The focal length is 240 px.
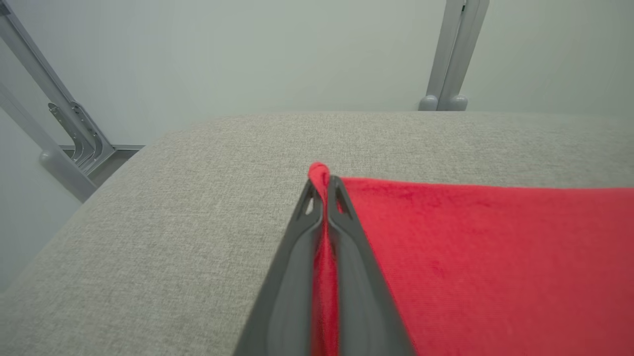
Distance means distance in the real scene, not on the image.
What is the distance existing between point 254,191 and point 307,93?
444 millimetres

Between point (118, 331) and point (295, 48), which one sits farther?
point (295, 48)

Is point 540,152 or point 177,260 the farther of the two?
point 540,152

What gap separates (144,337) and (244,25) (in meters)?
0.54

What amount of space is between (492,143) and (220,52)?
551 mm

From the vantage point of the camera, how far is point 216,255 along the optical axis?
15.1cm

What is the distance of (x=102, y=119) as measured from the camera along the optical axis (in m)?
0.70

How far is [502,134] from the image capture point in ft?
0.73

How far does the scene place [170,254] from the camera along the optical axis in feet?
0.51

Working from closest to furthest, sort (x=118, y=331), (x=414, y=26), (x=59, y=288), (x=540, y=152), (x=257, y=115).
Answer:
(x=118, y=331) < (x=59, y=288) < (x=540, y=152) < (x=257, y=115) < (x=414, y=26)

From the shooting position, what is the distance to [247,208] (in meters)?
0.18

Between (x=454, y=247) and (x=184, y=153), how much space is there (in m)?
0.25

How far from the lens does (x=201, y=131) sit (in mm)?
280

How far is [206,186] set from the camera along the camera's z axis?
0.20 meters

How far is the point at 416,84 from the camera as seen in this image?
1.769 ft

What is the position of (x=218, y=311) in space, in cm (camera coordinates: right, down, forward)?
(-5.3, 7.7, 12.6)

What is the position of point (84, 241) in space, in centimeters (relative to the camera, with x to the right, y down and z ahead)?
(-17.8, 5.7, 17.6)

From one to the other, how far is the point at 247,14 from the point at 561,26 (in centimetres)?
59.7

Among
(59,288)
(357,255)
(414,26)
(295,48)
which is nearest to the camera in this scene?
(357,255)

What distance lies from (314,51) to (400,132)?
1.190ft

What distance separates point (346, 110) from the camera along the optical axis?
0.60m

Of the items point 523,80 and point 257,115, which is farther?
point 523,80

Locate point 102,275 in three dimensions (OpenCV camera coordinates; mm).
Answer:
(-140, 71, 150)
